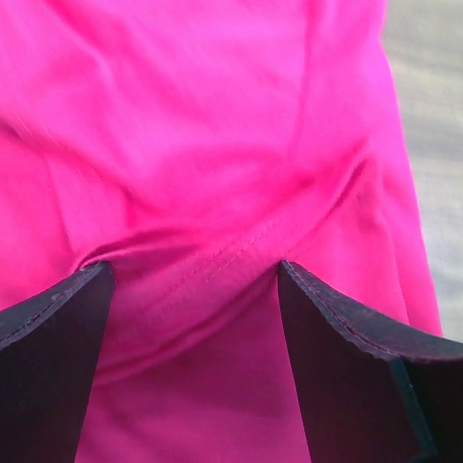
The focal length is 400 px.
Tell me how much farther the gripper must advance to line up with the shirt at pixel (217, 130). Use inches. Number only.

2.4

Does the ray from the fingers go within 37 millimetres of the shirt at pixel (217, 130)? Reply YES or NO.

YES.

